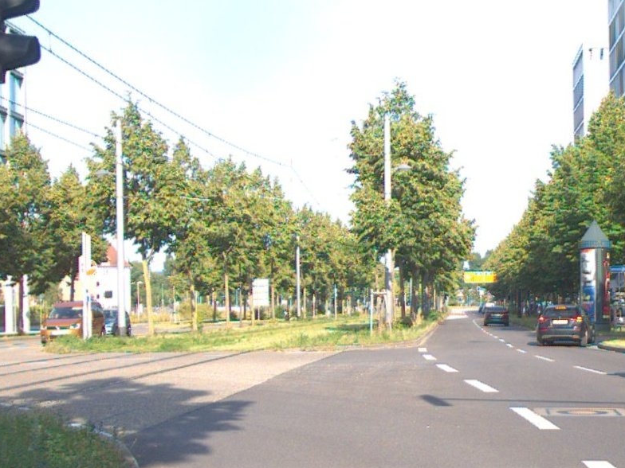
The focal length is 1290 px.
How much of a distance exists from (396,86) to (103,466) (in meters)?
50.2

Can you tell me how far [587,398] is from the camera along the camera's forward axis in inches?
752

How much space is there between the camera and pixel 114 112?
2376 inches

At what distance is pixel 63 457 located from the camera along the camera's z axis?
34.3ft

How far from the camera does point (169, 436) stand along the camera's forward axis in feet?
46.7

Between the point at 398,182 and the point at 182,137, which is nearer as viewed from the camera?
the point at 398,182

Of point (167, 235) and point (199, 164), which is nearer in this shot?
point (167, 235)

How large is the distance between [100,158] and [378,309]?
1789 centimetres

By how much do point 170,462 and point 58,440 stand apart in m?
1.20

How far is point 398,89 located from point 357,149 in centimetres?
356

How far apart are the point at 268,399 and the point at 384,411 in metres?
2.64

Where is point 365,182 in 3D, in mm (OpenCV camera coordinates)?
(2376, -2190, 57656)

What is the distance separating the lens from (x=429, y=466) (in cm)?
1166

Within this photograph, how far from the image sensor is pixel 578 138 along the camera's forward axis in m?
77.3

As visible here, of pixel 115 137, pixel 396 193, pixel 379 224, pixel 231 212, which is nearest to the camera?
pixel 379 224

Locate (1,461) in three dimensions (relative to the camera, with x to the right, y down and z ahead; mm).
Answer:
(-2398, 1693, 10299)

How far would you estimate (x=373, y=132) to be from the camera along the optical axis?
59035mm

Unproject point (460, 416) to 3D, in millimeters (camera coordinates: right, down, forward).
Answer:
(1895, 2252, 16462)

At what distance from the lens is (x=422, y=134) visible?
58501 millimetres

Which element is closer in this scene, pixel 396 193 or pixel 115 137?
pixel 115 137

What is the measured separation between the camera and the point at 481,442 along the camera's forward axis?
44.5 feet

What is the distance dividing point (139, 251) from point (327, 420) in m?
44.0

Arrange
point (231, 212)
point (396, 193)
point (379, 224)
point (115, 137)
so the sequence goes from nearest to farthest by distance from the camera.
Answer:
1. point (379, 224)
2. point (115, 137)
3. point (396, 193)
4. point (231, 212)
